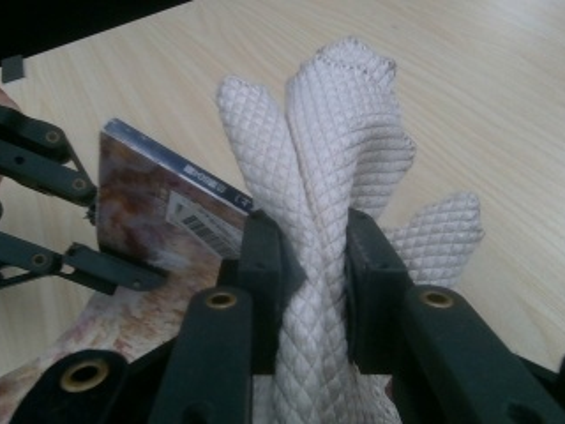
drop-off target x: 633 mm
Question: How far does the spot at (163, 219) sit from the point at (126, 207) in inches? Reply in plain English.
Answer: The estimated distance from the spot at (163, 219) to the point at (126, 207) is 0.6 inches.

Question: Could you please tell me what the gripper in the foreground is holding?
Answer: A white quilted fabric item, like a glove

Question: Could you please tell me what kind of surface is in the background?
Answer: It is a light wood-grain tabletop.

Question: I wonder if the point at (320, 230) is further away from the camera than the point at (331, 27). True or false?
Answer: false

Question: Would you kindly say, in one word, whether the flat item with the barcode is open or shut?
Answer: Shut

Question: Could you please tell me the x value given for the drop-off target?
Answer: The drop-off target's x value is 633 mm.

